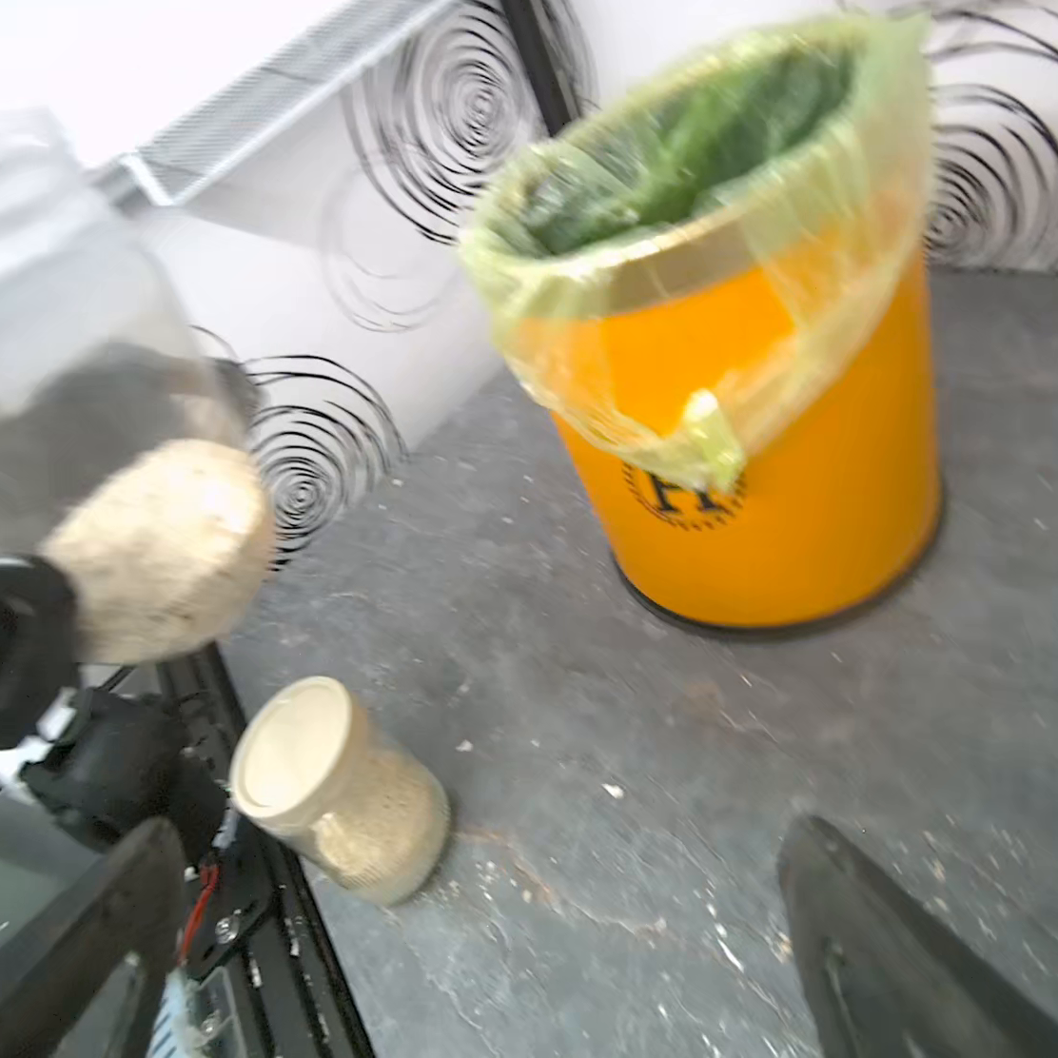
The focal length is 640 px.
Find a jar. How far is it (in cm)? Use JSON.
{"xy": [329, 786], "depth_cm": 33.7}
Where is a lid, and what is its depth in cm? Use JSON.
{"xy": [298, 738], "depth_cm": 36.2}
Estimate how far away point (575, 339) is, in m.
0.301
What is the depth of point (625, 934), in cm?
33.8
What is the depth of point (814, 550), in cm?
36.0
